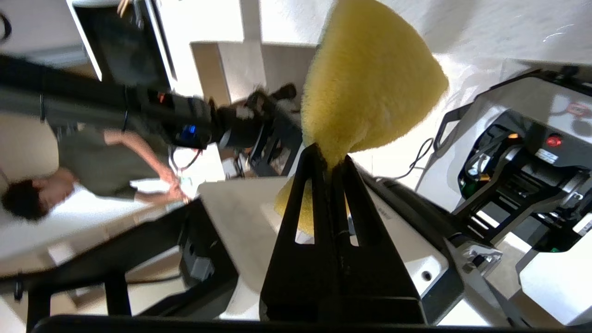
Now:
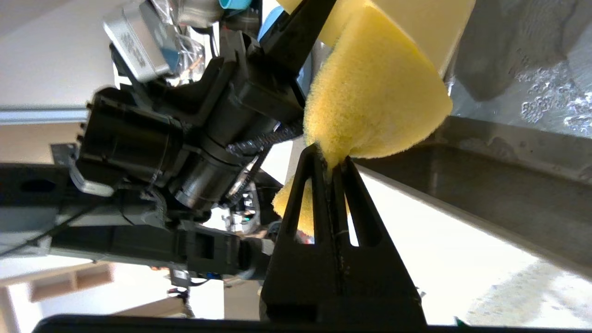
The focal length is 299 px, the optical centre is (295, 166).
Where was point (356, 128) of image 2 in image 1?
moved
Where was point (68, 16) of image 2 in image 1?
out of view
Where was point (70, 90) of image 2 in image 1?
[29, 32]
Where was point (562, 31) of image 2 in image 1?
out of view
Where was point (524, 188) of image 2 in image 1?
out of view
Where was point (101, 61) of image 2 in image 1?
out of view
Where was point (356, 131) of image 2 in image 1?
moved
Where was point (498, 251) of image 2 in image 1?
out of view
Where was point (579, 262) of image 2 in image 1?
out of view
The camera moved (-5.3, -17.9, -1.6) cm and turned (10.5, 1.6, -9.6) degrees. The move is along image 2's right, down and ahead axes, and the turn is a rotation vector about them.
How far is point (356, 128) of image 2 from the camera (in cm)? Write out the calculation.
Match in image 1: it moved, so can't triangulate
Estimated depth ≈ 12.2 cm
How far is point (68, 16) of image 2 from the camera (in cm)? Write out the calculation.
Match in image 1: out of view, so can't triangulate
Estimated depth ≈ 128.2 cm
